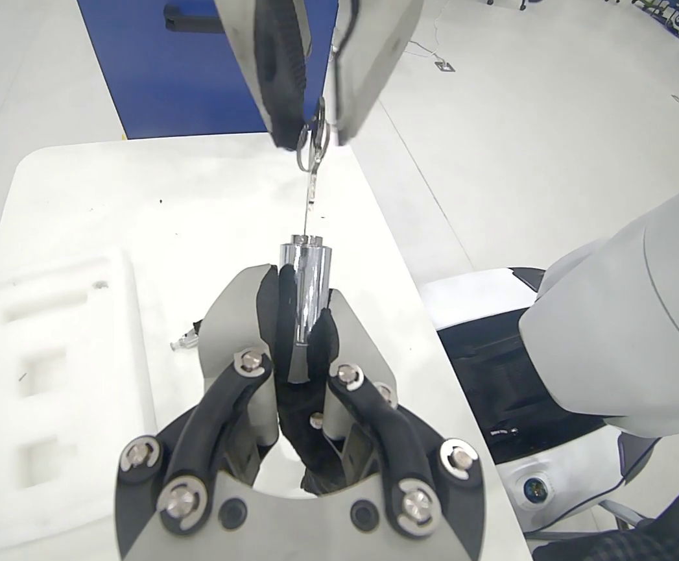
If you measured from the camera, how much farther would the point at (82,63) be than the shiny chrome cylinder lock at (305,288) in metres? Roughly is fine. 1.42
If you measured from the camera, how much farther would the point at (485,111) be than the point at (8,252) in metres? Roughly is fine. 1.79
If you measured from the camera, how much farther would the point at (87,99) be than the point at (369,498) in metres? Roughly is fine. 1.34
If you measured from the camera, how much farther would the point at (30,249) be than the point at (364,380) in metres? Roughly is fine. 0.29
